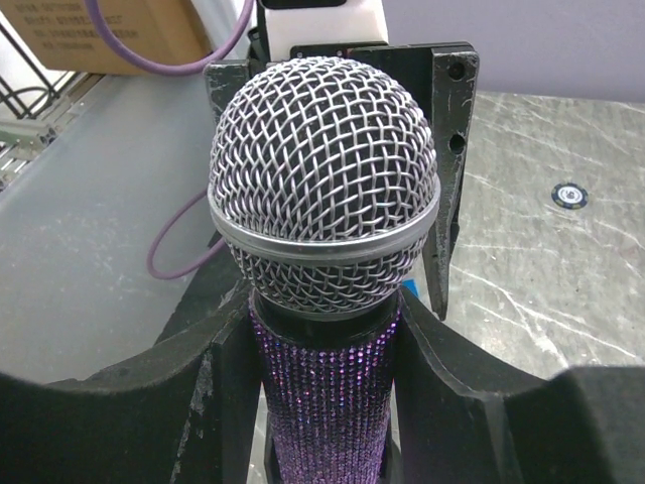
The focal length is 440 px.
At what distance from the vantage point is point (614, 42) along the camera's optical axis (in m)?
0.565

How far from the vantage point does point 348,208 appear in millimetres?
83

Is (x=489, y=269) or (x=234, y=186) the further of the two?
(x=489, y=269)

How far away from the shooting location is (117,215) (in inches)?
23.77

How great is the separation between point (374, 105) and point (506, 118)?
58.8cm

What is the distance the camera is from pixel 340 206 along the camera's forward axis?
0.083 m

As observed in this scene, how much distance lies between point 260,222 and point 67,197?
0.666 m

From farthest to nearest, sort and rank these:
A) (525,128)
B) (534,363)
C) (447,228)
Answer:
(525,128) > (534,363) > (447,228)

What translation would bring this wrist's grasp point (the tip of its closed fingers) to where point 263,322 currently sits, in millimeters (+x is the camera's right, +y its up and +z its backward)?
(-17, -2, 39)

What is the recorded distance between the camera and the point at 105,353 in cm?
47.5

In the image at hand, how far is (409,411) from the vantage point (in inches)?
3.97

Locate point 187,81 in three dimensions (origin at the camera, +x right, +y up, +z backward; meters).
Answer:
(-0.239, 0.287, -0.789)

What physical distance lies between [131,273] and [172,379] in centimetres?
50.9

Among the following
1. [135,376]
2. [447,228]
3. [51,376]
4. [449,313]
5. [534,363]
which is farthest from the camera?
[51,376]

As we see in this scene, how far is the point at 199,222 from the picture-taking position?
1.867 ft

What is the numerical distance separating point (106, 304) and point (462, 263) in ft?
1.330

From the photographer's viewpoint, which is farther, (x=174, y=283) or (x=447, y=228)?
(x=174, y=283)

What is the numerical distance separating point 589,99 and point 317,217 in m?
0.714

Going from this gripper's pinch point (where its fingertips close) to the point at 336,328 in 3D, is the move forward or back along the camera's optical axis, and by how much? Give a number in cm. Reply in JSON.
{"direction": "back", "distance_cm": 4.4}

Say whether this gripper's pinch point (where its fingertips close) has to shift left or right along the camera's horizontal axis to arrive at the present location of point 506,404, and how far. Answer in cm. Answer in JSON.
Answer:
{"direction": "right", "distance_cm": 1.6}

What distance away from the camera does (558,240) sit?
0.467 meters

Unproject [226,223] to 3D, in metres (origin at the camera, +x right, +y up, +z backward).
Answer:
(-0.020, 0.004, -0.091)

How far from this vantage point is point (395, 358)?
119 mm

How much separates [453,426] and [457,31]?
2.244 feet

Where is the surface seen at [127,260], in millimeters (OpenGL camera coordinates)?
(-239, -23, -549)

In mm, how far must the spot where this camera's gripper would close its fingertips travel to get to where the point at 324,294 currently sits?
57

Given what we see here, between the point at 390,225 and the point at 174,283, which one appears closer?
the point at 390,225
